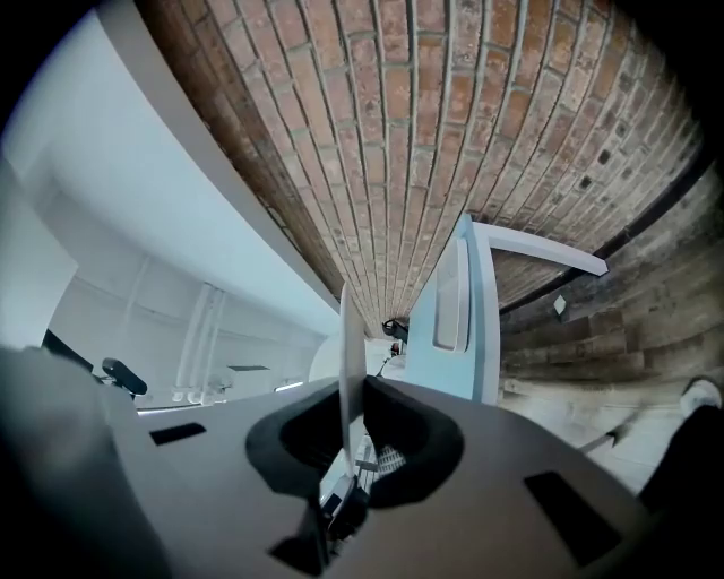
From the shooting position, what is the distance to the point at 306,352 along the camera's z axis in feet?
13.354

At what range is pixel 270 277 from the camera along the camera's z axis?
0.950m

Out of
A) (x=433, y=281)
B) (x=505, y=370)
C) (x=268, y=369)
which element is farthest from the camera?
(x=268, y=369)

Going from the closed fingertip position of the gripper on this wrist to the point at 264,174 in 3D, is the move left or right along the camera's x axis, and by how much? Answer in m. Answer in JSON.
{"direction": "left", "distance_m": 0.309}

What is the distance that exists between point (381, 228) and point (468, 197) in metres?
0.323

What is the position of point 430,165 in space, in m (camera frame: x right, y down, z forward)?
(0.175, -0.323, 0.359)

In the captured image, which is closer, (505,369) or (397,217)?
(397,217)

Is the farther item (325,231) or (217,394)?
(217,394)

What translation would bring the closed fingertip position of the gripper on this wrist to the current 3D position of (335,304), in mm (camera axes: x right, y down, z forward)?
(-228, 61, 1407)

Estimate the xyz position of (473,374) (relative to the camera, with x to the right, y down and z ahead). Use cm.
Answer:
(24.0, 17.8, 30.7)

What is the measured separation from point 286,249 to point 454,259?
0.674 m

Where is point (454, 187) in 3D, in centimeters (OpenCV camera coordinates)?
(25.7, -29.3, 39.7)

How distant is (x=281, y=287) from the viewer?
111.3 centimetres

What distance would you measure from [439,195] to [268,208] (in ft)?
2.047

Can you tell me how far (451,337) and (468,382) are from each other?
0.151 metres

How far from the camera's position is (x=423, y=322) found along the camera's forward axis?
36.55 inches

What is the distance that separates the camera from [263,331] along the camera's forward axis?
2.684 meters

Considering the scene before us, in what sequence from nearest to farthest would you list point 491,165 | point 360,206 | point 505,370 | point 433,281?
point 491,165
point 360,206
point 433,281
point 505,370

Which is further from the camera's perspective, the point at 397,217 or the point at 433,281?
the point at 433,281

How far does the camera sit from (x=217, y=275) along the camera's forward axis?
109.9cm

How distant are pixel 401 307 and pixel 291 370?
3237mm

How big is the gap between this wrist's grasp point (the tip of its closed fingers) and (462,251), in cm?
44.7

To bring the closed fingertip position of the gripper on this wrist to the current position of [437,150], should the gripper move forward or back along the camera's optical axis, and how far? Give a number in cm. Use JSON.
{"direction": "forward", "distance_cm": 21.2}

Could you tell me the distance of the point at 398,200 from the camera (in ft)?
1.609

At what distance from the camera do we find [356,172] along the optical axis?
42.2cm

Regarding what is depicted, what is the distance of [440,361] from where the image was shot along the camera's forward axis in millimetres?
536

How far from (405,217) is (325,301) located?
2.953 feet
